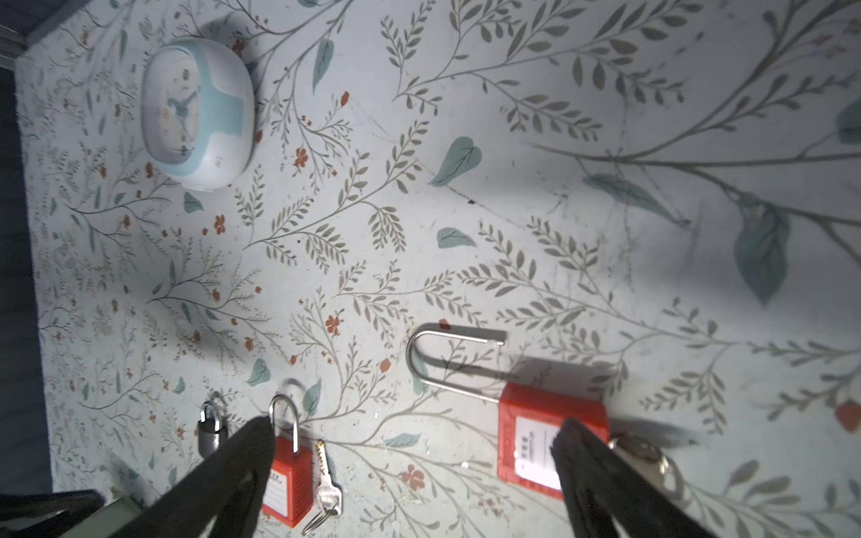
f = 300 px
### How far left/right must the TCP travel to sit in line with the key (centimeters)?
10.2 centimetres to the right

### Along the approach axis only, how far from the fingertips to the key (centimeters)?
~2.2 centimetres

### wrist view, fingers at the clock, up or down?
up

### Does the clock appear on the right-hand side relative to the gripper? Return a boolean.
false

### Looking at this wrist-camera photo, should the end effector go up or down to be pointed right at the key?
down

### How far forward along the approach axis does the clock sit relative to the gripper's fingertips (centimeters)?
~17.4 centimetres

